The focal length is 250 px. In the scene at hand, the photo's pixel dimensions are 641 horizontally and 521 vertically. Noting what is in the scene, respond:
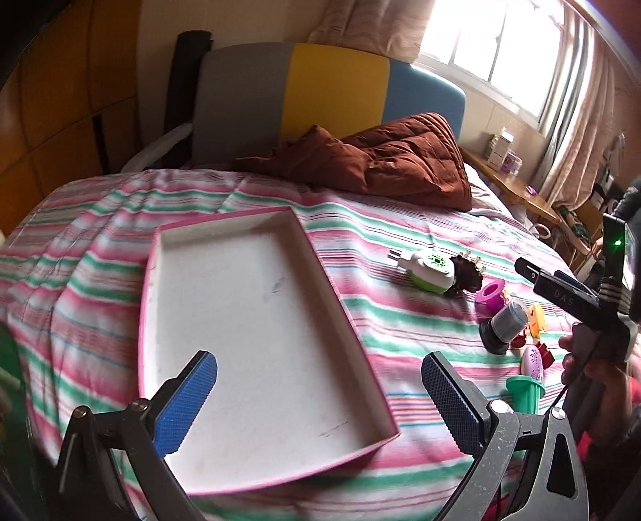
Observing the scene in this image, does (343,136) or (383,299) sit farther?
(343,136)

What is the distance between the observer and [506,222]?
0.53 metres

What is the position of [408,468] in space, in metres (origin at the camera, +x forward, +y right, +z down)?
(0.155, 0.077, 0.162)

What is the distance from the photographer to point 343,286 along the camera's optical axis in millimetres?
275

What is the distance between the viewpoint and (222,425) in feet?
0.54

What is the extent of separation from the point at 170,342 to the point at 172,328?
16mm

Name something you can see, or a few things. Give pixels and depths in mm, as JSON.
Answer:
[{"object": "pink-edged white tray", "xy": [267, 334], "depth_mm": 226}]

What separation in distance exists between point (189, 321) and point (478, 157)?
1.41 m

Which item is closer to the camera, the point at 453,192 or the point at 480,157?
the point at 453,192

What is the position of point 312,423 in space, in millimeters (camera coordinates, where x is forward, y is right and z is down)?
(177, -5, 117)

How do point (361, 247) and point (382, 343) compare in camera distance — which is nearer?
point (382, 343)

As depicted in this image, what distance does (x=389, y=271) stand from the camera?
1.033 feet

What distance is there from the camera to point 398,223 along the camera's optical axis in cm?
39.8

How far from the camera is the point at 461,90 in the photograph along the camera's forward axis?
27.25 inches

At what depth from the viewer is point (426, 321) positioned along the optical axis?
27.1cm

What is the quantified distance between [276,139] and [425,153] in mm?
582

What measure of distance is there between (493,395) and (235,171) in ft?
1.89

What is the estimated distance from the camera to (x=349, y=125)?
0.79 m
